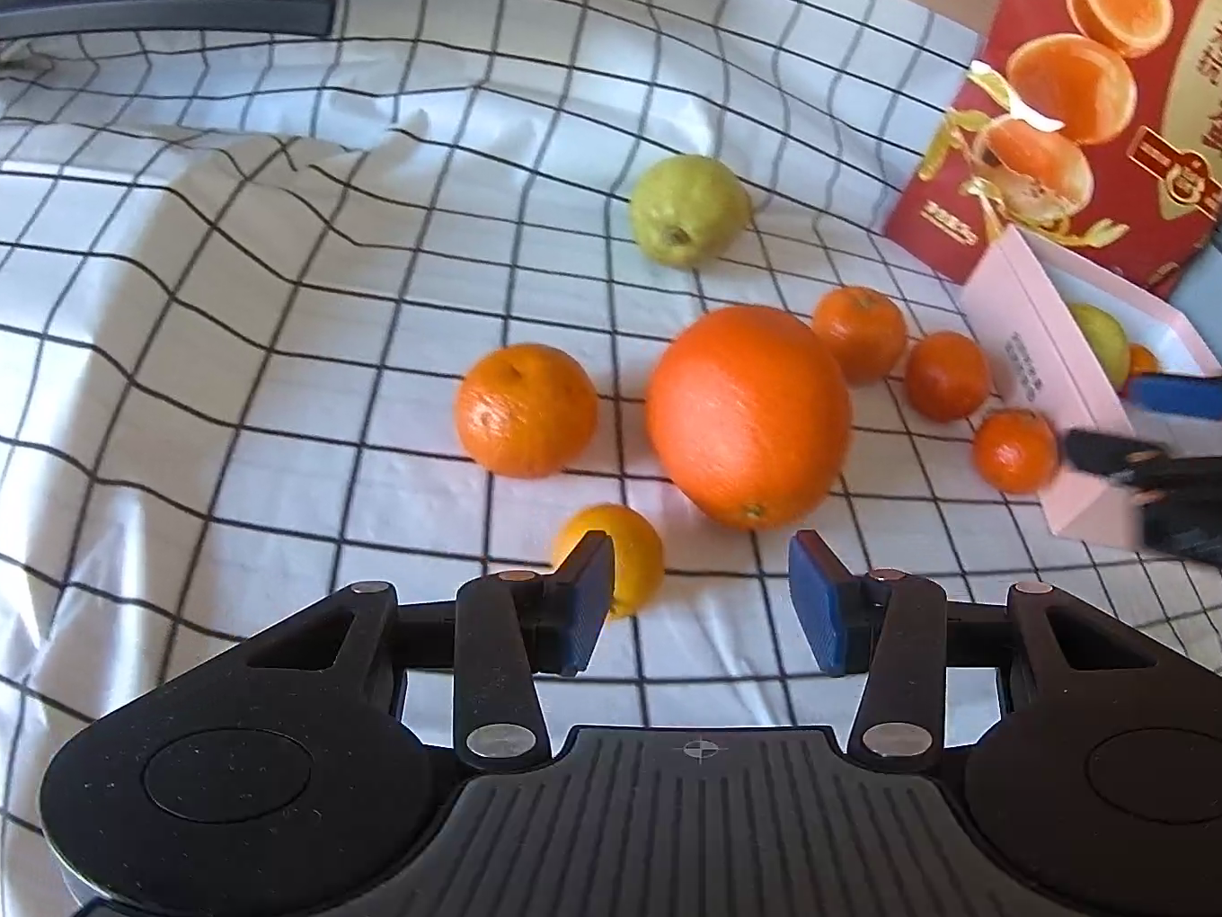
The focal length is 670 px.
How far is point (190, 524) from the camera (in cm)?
16.5
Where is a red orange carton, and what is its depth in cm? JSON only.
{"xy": [1120, 58], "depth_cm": 33.0}
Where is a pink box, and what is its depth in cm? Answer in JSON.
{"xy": [1020, 328], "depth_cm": 36.1}
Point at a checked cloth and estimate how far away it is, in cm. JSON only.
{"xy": [246, 328], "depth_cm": 22.1}
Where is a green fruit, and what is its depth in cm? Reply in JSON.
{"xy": [686, 207], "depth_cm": 30.9}
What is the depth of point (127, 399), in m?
0.169
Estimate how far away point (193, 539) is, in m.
0.162
